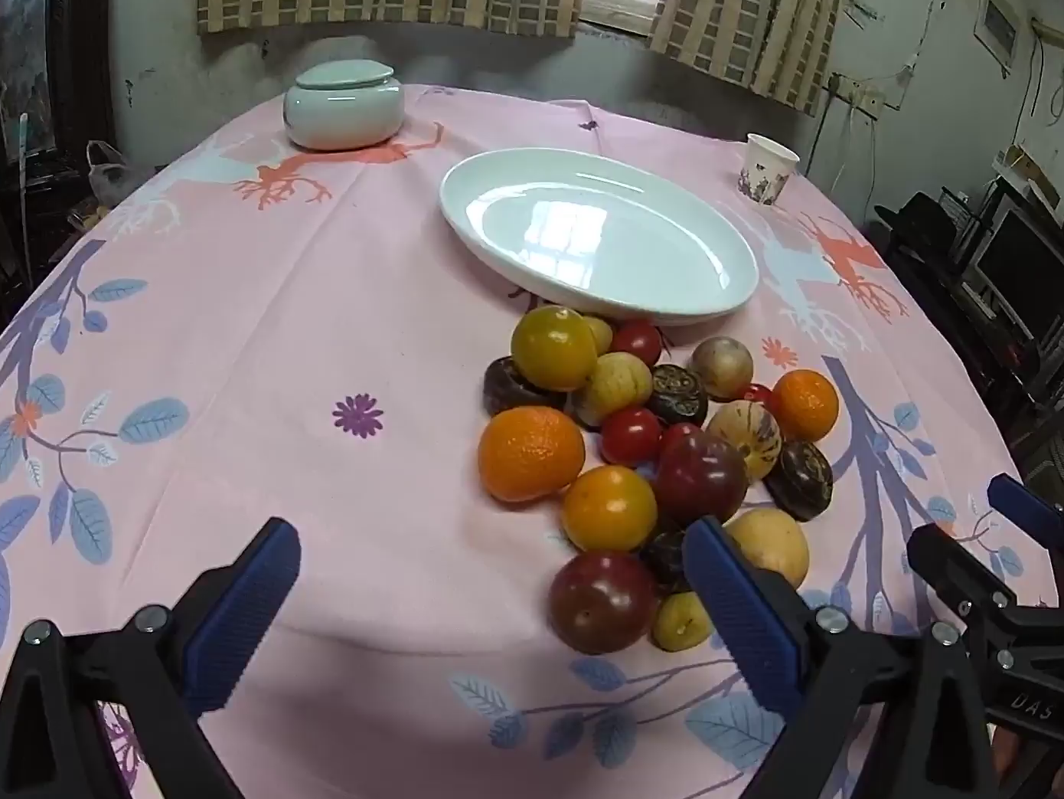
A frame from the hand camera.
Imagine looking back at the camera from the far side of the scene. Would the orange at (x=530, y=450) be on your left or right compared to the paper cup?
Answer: right
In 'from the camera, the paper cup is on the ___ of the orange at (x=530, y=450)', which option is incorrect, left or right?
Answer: left
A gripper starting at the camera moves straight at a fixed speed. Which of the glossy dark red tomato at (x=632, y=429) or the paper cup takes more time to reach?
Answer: the paper cup
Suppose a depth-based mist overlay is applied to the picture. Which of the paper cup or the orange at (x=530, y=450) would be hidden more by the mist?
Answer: the paper cup
